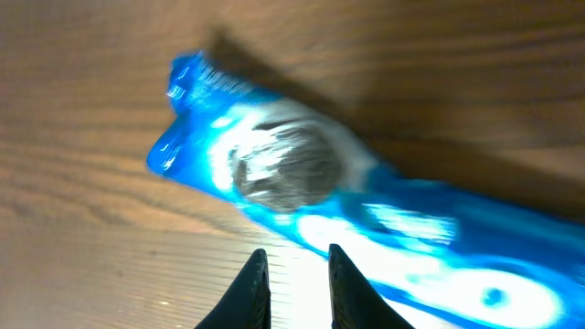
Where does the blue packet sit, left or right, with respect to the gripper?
right
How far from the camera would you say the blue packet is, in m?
0.10
